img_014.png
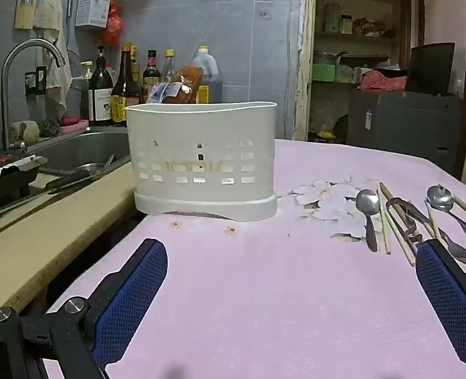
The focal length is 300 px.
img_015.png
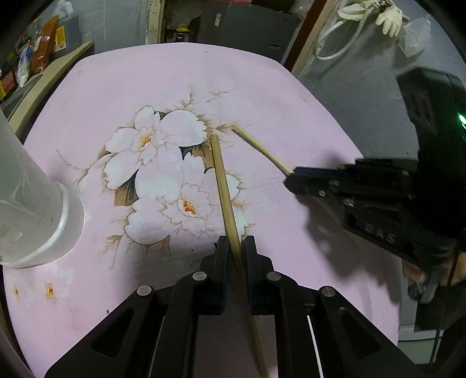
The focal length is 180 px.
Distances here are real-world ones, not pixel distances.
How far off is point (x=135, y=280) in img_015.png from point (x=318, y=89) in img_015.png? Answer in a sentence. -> The distance of point (x=318, y=89) in img_015.png from point (x=135, y=280) in img_015.png is about 1066 mm.
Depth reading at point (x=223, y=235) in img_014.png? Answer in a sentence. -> Point (x=223, y=235) in img_014.png appears at a camera distance of 310 mm.
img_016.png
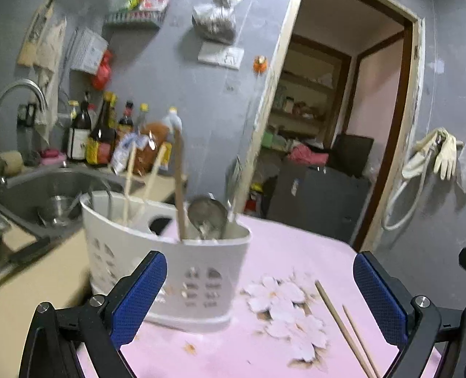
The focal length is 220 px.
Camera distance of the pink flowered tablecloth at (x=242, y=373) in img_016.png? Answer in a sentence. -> The pink flowered tablecloth at (x=242, y=373) in img_016.png has a depth from the camera of 171 mm.
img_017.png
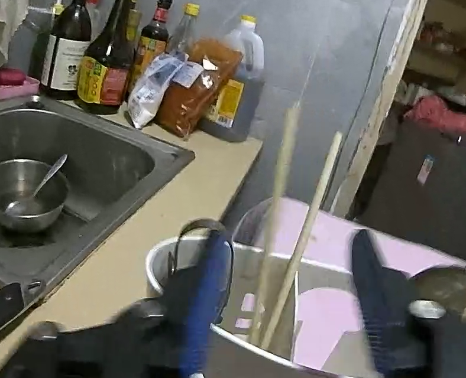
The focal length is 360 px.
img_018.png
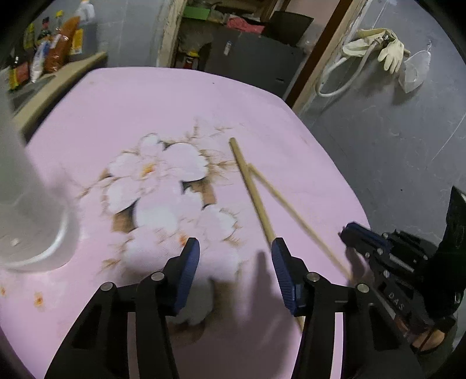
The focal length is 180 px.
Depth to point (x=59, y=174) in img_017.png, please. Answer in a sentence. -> The camera is separated from point (x=59, y=174) in img_017.png by 604 mm.
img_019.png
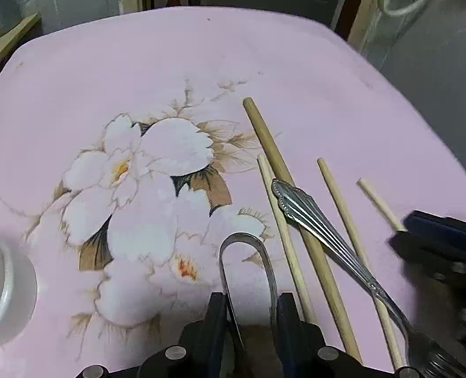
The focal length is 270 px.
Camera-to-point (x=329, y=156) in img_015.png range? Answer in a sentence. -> Along the camera's viewing axis, point (x=329, y=156) in img_015.png is 193 mm out.
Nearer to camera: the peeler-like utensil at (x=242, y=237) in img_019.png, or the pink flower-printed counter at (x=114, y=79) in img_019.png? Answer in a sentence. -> Of the peeler-like utensil at (x=242, y=237) in img_019.png and the pink flower-printed counter at (x=114, y=79) in img_019.png, the one in front from the camera's view is the peeler-like utensil.
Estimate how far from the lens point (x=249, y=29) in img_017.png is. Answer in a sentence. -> The camera sees point (x=249, y=29) in img_017.png at a depth of 681 mm.
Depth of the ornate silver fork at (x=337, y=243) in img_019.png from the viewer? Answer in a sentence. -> Looking through the camera, the ornate silver fork at (x=337, y=243) in img_019.png is about 141 mm away.
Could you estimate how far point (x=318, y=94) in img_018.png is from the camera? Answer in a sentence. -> The z-distance from the camera to point (x=318, y=94) in img_018.png is 701 mm.
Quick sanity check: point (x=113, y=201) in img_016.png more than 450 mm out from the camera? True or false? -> False.
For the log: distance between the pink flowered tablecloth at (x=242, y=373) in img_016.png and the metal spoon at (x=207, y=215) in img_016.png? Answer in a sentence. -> The segment joining the pink flowered tablecloth at (x=242, y=373) in img_016.png and the metal spoon at (x=207, y=215) in img_016.png has a length of 176 mm.
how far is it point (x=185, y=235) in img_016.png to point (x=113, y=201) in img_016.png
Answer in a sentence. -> The straight-line distance between point (x=185, y=235) in img_016.png and point (x=113, y=201) in img_016.png is 120 mm.
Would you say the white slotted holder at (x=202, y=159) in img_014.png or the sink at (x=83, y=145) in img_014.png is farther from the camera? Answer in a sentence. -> Comparing the sink at (x=83, y=145) in img_014.png and the white slotted holder at (x=202, y=159) in img_014.png, the more distant object is the sink.
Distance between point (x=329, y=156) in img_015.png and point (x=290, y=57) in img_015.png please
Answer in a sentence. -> Going straight from point (x=329, y=156) in img_015.png to point (x=290, y=57) in img_015.png covers 908 mm.
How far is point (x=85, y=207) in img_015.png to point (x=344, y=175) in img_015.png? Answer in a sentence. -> From point (x=85, y=207) in img_015.png to point (x=344, y=175) in img_015.png it is 212 mm.
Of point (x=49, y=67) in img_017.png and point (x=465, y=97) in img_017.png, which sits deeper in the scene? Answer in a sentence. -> Of point (x=49, y=67) in img_017.png and point (x=465, y=97) in img_017.png, the one farther from the camera is point (x=465, y=97) in img_017.png.
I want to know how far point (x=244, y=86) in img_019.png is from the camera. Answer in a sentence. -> The range from the camera to point (x=244, y=86) in img_019.png is 217 mm.
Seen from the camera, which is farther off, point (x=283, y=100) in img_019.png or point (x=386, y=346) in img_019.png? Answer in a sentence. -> Between point (x=283, y=100) in img_019.png and point (x=386, y=346) in img_019.png, the one lying at greater depth is point (x=283, y=100) in img_019.png.
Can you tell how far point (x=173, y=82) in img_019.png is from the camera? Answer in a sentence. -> The estimated depth of point (x=173, y=82) in img_019.png from the camera is 212 mm.
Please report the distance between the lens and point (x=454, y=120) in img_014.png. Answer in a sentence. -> The depth at point (x=454, y=120) in img_014.png is 1155 mm.
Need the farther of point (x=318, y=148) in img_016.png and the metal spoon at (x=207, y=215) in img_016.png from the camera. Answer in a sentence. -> Ranking point (x=318, y=148) in img_016.png and the metal spoon at (x=207, y=215) in img_016.png by depth, the farther comes out as point (x=318, y=148) in img_016.png.
